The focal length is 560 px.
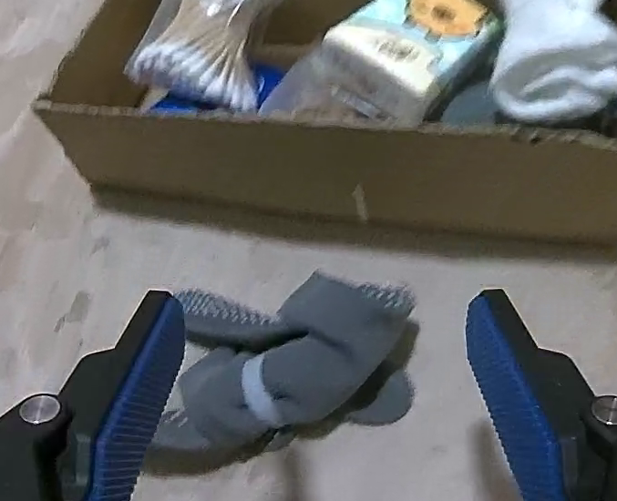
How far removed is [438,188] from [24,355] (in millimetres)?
204

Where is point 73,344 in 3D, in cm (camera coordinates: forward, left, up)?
(24.2, 10.8, -4.7)

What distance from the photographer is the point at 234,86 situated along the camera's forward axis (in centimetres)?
24.6

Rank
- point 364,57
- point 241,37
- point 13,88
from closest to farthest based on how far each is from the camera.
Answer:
point 364,57
point 241,37
point 13,88

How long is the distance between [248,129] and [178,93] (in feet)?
0.286

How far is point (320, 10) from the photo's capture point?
28.0 centimetres

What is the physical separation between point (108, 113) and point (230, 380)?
4.38 inches

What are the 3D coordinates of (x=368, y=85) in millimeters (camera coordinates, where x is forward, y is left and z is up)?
(202, -23, 62)

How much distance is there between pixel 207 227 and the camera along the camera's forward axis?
0.255m

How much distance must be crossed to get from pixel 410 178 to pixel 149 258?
0.414ft

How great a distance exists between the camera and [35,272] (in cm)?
26.3

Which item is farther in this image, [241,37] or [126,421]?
[241,37]

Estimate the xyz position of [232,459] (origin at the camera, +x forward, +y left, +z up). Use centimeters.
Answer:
(20.9, 2.9, -8.3)

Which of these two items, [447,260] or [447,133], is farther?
[447,260]

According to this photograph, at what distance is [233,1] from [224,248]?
0.113 meters

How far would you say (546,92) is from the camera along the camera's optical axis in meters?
0.182

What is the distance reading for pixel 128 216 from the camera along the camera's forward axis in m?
0.267

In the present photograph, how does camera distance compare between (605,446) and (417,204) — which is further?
(417,204)

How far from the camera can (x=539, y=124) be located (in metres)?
0.189

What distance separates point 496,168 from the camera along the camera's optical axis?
18.0 cm

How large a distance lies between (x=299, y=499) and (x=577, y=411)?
0.142 metres

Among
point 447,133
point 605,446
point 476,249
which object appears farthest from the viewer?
point 476,249

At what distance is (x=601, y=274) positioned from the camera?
8.06 inches
